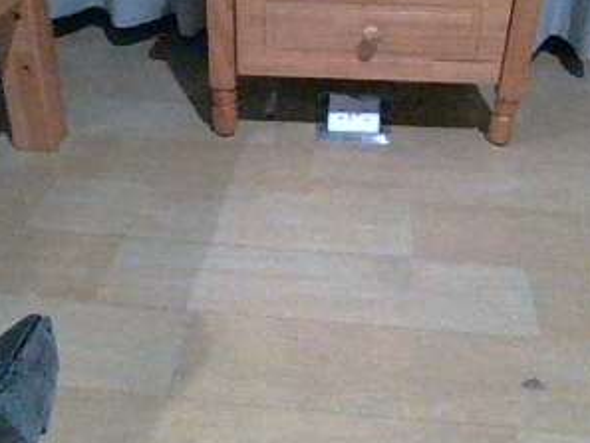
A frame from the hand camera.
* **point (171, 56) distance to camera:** 56.5 inches
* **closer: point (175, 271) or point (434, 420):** Point (434, 420)
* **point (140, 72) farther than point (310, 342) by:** 21.0 inches
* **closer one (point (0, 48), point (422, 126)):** Point (0, 48)
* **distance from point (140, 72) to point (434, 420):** 34.0 inches
